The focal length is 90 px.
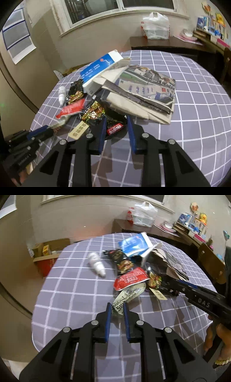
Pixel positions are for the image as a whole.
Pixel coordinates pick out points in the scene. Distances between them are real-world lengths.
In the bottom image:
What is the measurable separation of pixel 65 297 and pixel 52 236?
1.12 m

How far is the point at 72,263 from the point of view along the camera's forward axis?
0.19 metres

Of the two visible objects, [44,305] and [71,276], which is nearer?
[44,305]

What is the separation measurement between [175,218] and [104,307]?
4.768ft

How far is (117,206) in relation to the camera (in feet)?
2.20

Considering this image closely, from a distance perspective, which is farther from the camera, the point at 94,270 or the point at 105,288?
the point at 94,270

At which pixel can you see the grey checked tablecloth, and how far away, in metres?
[68, 294], 0.145 metres

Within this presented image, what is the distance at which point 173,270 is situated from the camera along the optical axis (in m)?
0.19

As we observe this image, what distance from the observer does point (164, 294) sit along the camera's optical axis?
0.17 m

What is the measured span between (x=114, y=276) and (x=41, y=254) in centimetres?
107.1

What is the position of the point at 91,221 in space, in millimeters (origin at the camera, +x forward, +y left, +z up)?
(772, 263, 723)

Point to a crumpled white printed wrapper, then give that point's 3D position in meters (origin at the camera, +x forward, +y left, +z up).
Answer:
(126, 296), at (0.137, -0.017, -0.012)

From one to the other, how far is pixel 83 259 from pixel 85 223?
0.90 metres

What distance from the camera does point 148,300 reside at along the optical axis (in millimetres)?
161

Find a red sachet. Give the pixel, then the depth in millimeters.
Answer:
(131, 278), 153 millimeters

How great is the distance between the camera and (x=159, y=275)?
19.2cm

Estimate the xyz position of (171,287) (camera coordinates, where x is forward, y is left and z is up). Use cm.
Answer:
(16.3, -11.2, 0.0)

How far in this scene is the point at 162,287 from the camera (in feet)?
0.56

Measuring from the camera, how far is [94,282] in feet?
0.56

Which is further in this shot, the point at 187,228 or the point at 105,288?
the point at 187,228
